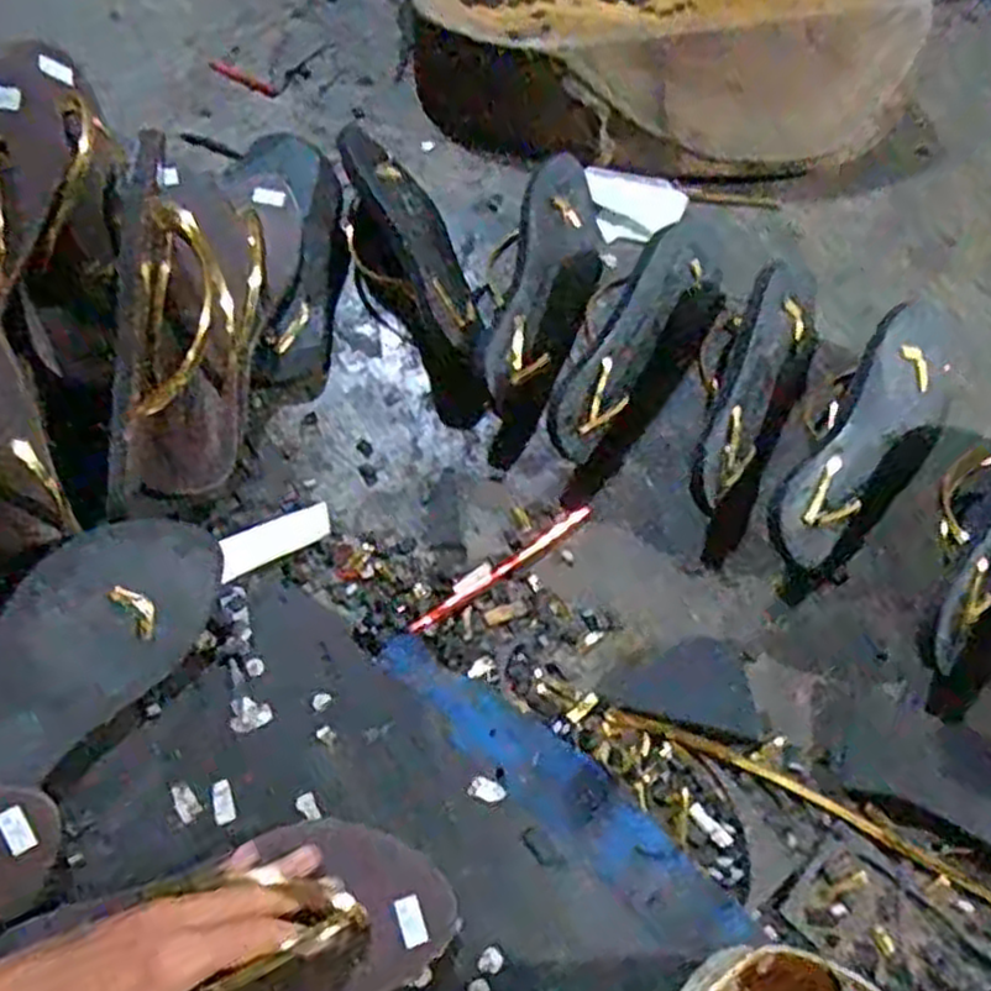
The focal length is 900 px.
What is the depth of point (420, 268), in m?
0.73
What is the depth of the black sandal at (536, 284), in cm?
72.6
